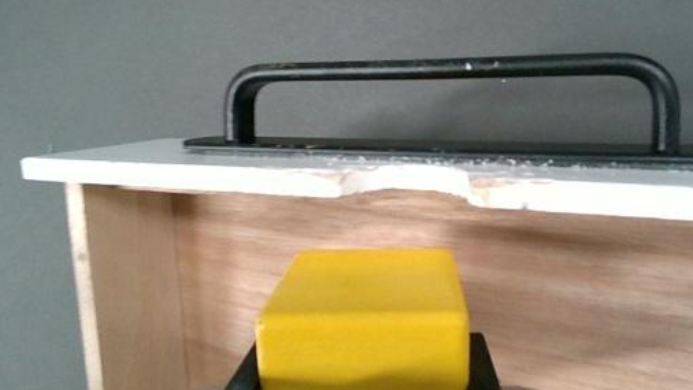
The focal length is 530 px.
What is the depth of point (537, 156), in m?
0.17
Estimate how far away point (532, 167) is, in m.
0.16
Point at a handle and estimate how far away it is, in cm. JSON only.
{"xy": [252, 78], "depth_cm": 20.4}
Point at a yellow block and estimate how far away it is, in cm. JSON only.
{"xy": [362, 329], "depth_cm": 12.0}
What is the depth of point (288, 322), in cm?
12.1
